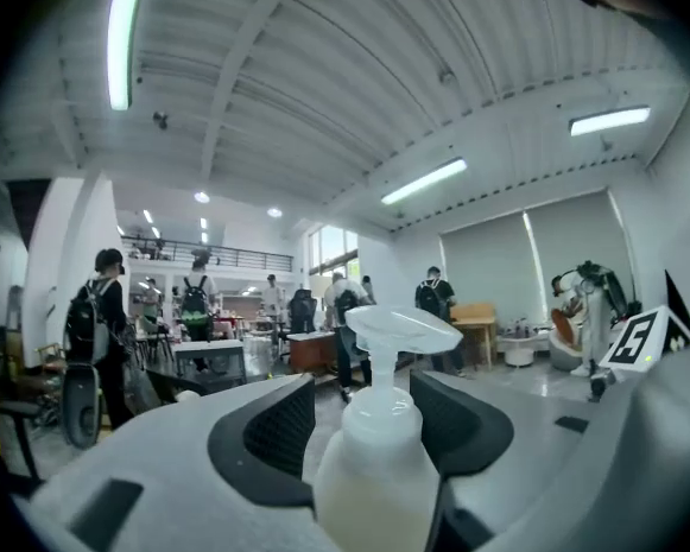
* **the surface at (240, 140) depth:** 64.6 in
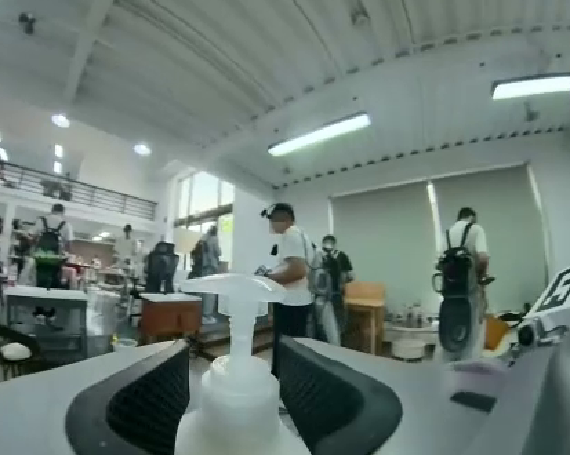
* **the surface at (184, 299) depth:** 80.3 in
